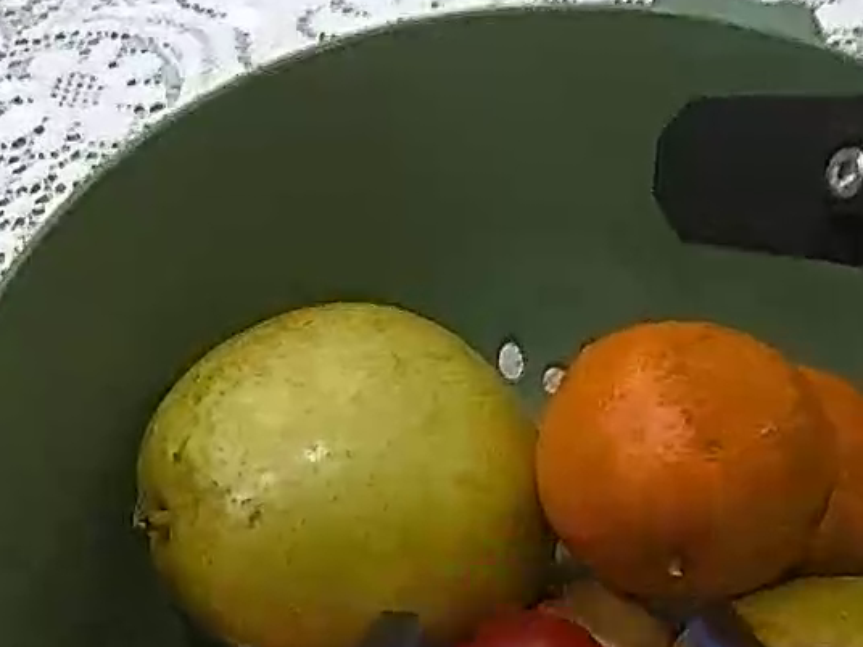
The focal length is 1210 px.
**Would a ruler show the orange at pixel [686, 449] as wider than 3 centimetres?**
yes

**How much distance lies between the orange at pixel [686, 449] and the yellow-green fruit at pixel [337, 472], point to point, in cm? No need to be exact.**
My estimate is 5 centimetres.

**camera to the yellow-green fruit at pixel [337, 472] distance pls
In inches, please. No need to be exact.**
7 inches.

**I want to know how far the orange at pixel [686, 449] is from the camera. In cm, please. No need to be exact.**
The camera is 17 centimetres from the orange at pixel [686, 449].

